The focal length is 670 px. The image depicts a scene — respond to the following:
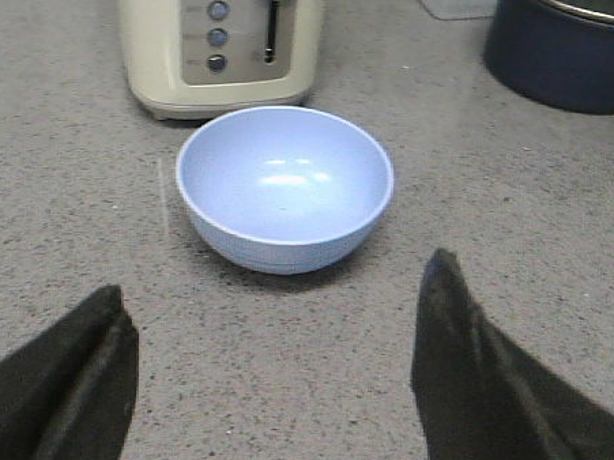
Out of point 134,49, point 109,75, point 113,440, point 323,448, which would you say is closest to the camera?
point 113,440

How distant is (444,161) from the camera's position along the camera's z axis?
1.706 feet

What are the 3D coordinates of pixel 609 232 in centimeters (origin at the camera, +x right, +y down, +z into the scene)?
(20.9, 0.1, 47.6)

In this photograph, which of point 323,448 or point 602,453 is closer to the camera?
point 602,453

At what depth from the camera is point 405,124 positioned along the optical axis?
1.813ft

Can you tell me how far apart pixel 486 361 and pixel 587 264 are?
15.44 inches

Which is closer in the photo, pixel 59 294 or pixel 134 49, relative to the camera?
pixel 59 294

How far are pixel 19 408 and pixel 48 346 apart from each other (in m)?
0.01

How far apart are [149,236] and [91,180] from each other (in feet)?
0.23

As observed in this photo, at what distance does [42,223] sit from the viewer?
0.44m

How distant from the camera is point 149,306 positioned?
39.6 centimetres

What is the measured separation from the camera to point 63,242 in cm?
42.7

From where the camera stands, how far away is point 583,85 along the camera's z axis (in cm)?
56.4

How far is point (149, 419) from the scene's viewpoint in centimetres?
34.6

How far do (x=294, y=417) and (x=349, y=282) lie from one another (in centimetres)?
10.0

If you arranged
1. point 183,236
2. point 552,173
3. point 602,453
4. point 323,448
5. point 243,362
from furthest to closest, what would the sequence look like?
point 552,173
point 183,236
point 243,362
point 323,448
point 602,453

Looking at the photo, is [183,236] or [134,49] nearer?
[183,236]

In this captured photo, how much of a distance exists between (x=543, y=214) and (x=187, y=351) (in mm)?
270

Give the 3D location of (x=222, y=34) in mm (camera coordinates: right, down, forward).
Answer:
(-59, -138, 465)

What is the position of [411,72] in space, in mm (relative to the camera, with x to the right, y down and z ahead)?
(97, -145, 614)

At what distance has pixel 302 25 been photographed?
0.48m

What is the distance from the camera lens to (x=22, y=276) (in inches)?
15.94

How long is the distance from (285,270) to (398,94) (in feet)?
0.85
